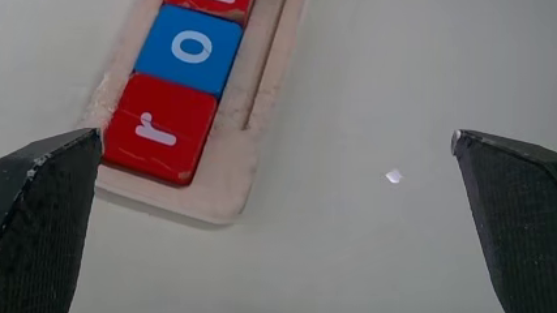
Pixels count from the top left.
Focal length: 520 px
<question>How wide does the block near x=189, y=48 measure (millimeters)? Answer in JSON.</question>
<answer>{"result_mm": 31}</answer>
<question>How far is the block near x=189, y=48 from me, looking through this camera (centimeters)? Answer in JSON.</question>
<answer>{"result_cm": 18.2}</answer>
